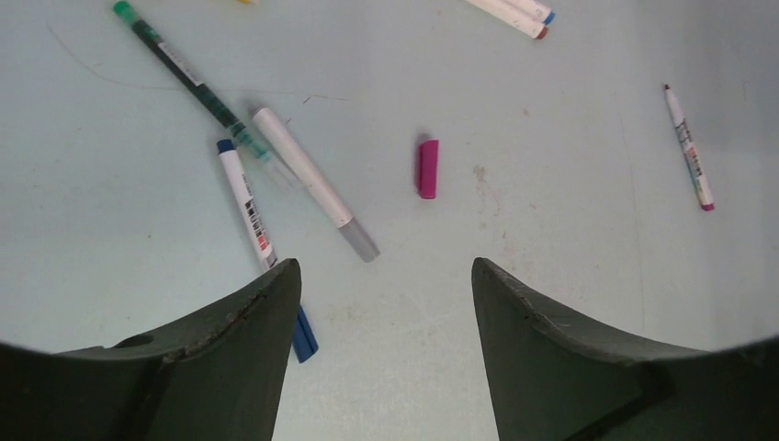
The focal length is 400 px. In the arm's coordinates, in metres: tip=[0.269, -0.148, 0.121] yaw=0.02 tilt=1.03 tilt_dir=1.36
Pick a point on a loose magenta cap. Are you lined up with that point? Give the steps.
Loose magenta cap: at (427, 167)
Where the gripper would land, going straight down: (323, 266)
Gap right in the picture ≈ 0.069 m
Gap up in the picture ≈ 0.069 m
Picture right, in the arm's axes = (cos(yaw), sin(yaw)) = (cos(0.02), sin(0.02)) = (1.000, 0.020)
Picture up, in the arm's axes = (-sin(yaw), cos(yaw)) = (-0.020, 1.000)
Move = gap right × picture right + gap up × picture up = 0.069 × (1.000, 0.020) + 0.069 × (-0.020, 1.000) = (0.068, 0.070) m
Target = tip + move = (0.269, -0.148) + (0.068, 0.070) = (0.337, -0.078) m
Distance to move = √(0.068² + 0.070²) = 0.098 m
Lined up (within 0.02 m)? 0.098 ≥ 0.02, so no
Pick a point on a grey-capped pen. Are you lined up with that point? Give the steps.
Grey-capped pen: at (313, 184)
Where the gripper would land, going straight down: (323, 266)
Gap right in the picture ≈ -0.010 m
Gap up in the picture ≈ 0.051 m
Picture right, in the arm's axes = (cos(yaw), sin(yaw)) = (cos(0.02), sin(0.02)) = (1.000, 0.020)
Picture up, in the arm's axes = (-sin(yaw), cos(yaw)) = (-0.020, 1.000)
Move = gap right × picture right + gap up × picture up = -0.010 × (1.000, 0.020) + 0.051 × (-0.020, 1.000) = (-0.011, 0.051) m
Target = tip + move = (0.269, -0.148) + (-0.011, 0.051) = (0.258, -0.097) m
Distance to move = √((-0.011)² + 0.051²) = 0.052 m
Lined up (within 0.02 m)? 0.052 ≥ 0.02, so no
